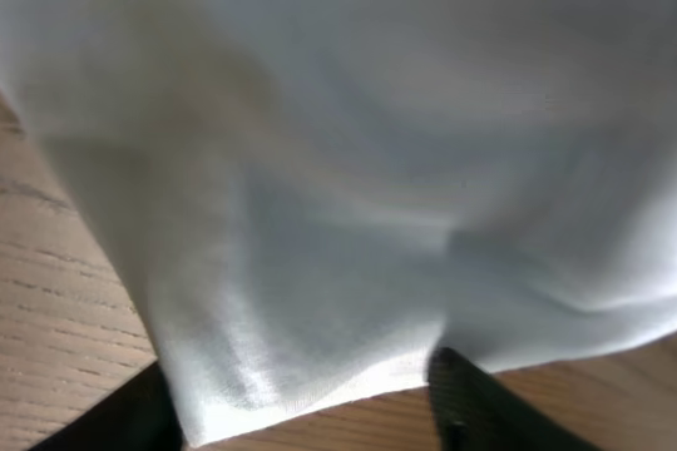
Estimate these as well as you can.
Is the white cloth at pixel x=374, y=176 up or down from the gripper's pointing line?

Move the gripper up.

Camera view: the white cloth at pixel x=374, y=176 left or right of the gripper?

The answer is right.

